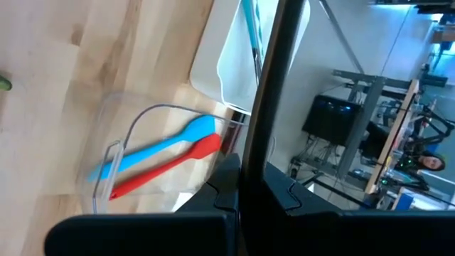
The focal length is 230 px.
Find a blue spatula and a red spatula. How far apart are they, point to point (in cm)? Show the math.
Blue spatula: pixel (200, 128), depth ≈ 38.6 cm
Red spatula: pixel (206, 146), depth ≈ 41.1 cm
Difference across the image ≈ 3.3 cm
Depth difference = 41.1 - 38.6 = 2.5 cm
Distance = √(difference across the image² + depth difference²) = √(3.3² + 2.5²) = 4.1 cm
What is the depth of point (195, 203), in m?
0.06
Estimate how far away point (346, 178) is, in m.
2.71
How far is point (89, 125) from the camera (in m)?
0.27
